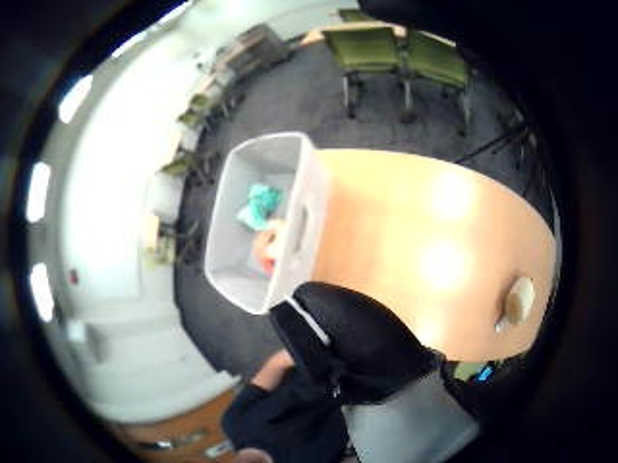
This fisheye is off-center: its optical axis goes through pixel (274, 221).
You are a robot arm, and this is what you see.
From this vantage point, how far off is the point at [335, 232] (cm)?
Roughly 34.0 centimetres.
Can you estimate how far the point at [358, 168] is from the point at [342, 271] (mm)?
Somewhere around 251 millimetres.
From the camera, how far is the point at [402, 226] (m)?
Around 0.261 metres.
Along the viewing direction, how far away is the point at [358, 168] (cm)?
Looks like 32.9 centimetres.
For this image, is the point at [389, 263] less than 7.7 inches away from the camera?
No.
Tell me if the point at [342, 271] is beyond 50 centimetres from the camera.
No.
